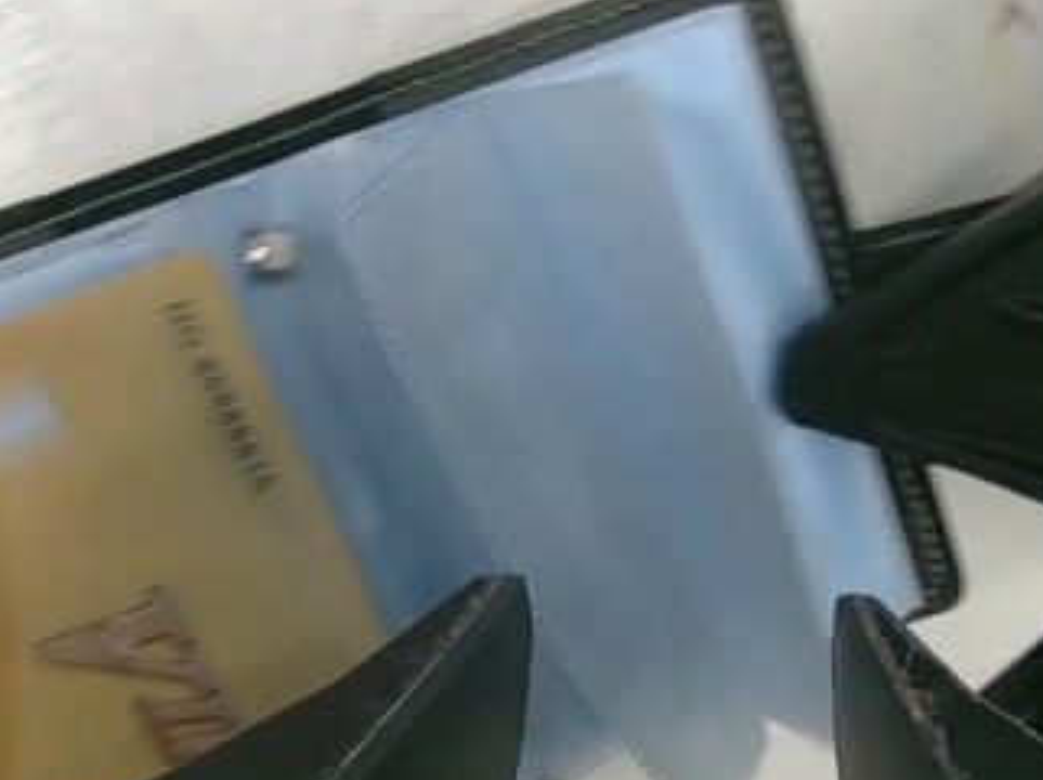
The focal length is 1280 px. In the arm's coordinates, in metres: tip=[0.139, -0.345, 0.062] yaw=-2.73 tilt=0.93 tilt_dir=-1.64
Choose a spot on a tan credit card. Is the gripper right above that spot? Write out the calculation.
Tan credit card: pixel (56, 534)
Where the gripper would land: (541, 566)
Gap right in the image: about -0.063 m
Gap up in the image: about 0.009 m
Image right, in the arm's axes = (cos(yaw), sin(yaw)) = (cos(-2.73), sin(-2.73)) = (-0.916, -0.400)
Image up, in the arm's axes = (-sin(yaw), cos(yaw)) = (0.400, -0.916)
Move = gap right * image right + gap up * image up = -0.063 * (-0.916, -0.400) + 0.009 * (0.400, -0.916) = (0.061, 0.017) m
Target = tip + move = (0.139, -0.345) + (0.061, 0.017) = (0.200, -0.328) m
Length of the move = sqrt(0.061^2 + 0.017^2) = 0.063 m
Lined up (within 0.02 m)? 0.063 >= 0.02, so no
